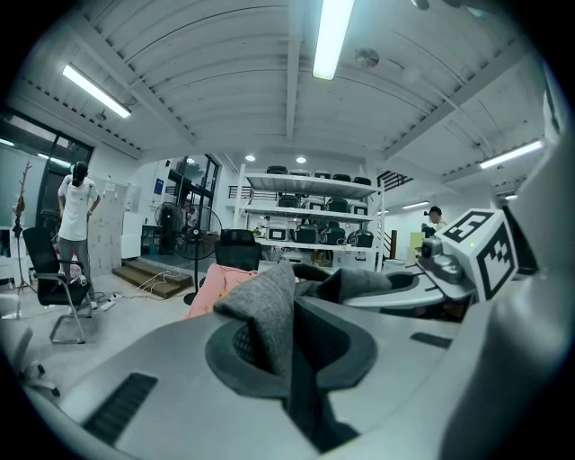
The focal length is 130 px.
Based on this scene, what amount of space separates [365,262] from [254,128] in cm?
286.2

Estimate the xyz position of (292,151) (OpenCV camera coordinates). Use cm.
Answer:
(10.2, -146.2, 234.7)

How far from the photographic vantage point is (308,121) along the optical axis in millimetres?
1860

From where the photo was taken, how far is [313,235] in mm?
1805

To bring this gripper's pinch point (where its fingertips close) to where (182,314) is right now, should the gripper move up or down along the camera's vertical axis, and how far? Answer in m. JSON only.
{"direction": "down", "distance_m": 1.101}

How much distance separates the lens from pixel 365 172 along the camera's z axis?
7.477ft

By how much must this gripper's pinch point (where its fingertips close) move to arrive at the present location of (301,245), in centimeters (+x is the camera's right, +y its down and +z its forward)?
(17.1, 15.4, 155.8)

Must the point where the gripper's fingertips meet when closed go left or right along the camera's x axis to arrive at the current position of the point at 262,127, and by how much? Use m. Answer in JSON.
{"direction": "left", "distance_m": 0.431}

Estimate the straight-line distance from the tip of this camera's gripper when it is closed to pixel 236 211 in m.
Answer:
1.693

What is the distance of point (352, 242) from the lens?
6.007 feet

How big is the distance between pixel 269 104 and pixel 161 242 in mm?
4623

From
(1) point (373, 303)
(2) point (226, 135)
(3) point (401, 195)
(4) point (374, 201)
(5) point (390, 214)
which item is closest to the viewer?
(1) point (373, 303)

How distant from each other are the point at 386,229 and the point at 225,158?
9.138m

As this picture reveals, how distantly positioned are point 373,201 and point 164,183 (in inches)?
220.93

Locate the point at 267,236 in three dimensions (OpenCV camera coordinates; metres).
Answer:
(-0.276, 0.108, 1.886)

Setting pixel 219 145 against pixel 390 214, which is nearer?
pixel 219 145

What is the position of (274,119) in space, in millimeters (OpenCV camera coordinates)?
(-204, -1785, 1864)

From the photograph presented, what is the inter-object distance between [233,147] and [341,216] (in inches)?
91.37

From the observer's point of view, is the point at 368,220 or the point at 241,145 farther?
the point at 241,145

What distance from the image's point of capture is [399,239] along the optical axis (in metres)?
4.864

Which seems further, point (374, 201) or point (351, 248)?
point (374, 201)

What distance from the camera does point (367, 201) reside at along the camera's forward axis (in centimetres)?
219.5

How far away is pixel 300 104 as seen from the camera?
153.4cm

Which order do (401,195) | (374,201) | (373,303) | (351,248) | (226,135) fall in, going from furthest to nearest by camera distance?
1. (401,195)
2. (226,135)
3. (374,201)
4. (351,248)
5. (373,303)

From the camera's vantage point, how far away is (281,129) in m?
2.090

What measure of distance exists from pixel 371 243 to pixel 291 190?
4.873ft

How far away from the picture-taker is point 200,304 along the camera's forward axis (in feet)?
2.240
